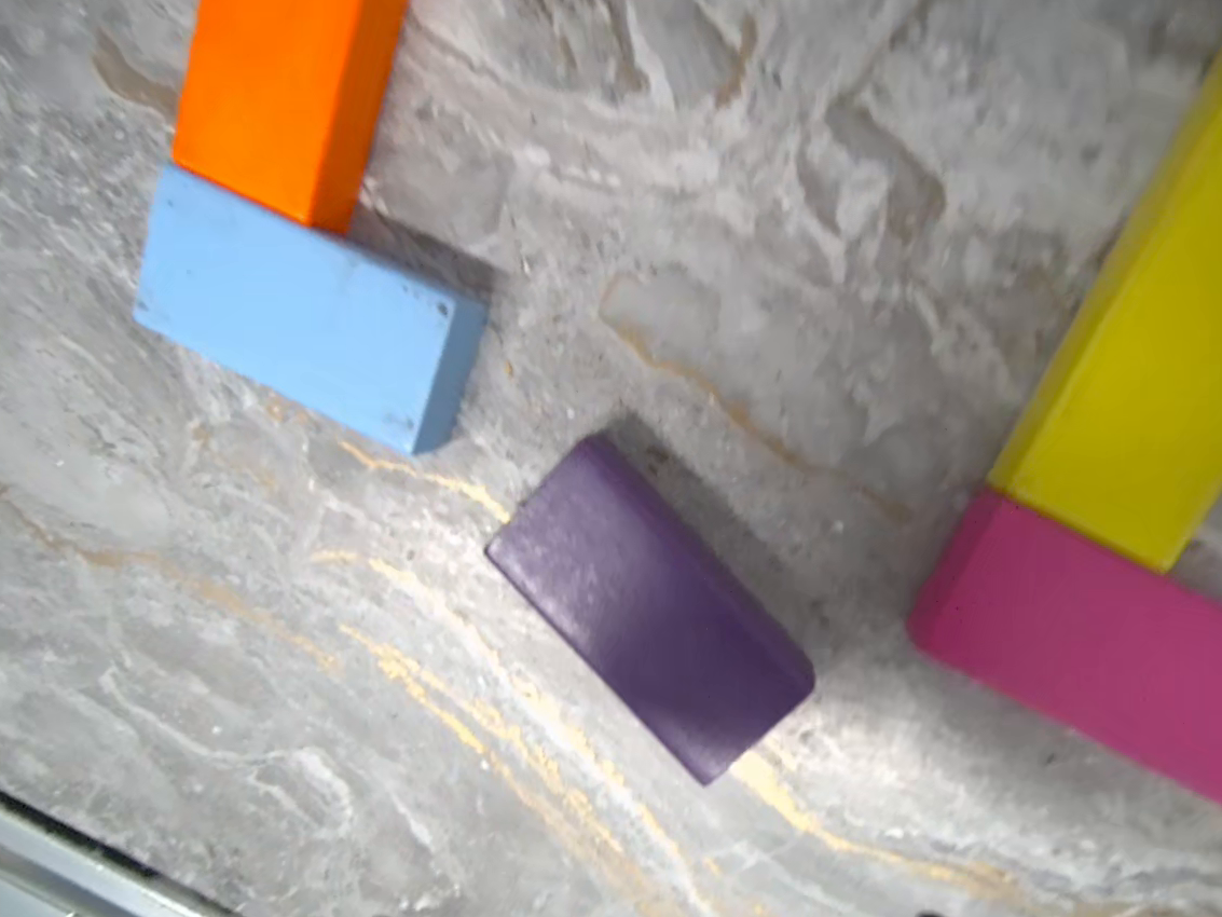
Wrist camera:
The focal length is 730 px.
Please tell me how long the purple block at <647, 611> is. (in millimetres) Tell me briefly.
59 millimetres end to end.
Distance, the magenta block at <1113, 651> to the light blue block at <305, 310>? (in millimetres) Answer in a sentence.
They're about 151 millimetres apart.
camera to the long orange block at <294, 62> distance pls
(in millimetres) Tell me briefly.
Maybe 123 millimetres.
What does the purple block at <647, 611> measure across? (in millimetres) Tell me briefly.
Looks like 30 millimetres.
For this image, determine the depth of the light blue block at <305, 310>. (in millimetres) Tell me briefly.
132 millimetres, roughly.
